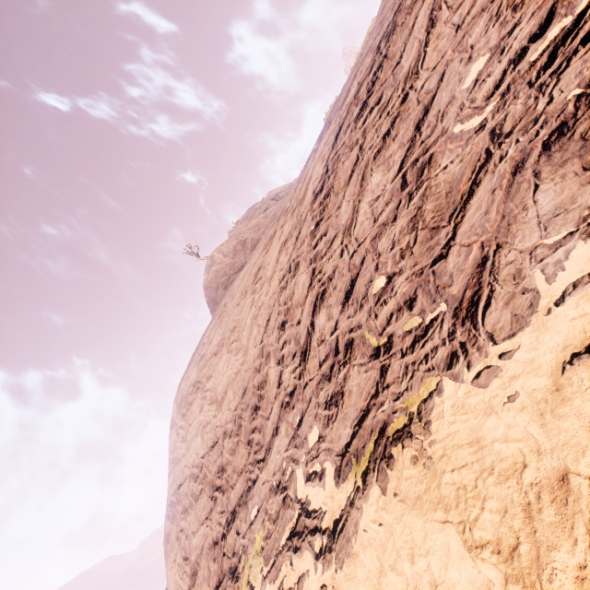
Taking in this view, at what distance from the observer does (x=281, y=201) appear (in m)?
30.0

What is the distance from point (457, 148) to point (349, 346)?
3220 mm

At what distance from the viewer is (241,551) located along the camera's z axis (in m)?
7.23

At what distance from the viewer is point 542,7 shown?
3.01 metres

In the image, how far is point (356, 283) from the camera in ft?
17.6

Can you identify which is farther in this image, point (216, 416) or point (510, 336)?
point (216, 416)

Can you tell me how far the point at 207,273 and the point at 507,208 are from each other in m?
29.4

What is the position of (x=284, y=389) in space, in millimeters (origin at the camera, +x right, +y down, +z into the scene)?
(-281, 2501, 7809)

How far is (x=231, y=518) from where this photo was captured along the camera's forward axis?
8.66 meters

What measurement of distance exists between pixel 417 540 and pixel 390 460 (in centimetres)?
95

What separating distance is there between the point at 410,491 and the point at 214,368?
1286 centimetres

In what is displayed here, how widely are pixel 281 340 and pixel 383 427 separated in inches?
209

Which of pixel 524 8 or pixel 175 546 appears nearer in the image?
pixel 524 8

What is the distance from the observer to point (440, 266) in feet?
11.1

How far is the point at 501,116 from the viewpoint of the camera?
3131mm

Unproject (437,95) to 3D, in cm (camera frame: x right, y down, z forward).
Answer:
(217, -305, 450)

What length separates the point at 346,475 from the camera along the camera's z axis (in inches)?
153

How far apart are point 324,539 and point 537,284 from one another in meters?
3.81

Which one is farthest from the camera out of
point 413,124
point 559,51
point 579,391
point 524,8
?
point 413,124

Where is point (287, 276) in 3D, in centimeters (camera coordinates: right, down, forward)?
(-25, -59, 924)

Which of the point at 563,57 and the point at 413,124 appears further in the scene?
the point at 413,124

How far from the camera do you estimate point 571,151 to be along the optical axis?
224 cm

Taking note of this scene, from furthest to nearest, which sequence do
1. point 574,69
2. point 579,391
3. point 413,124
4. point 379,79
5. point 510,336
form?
point 379,79 > point 413,124 > point 574,69 > point 510,336 > point 579,391
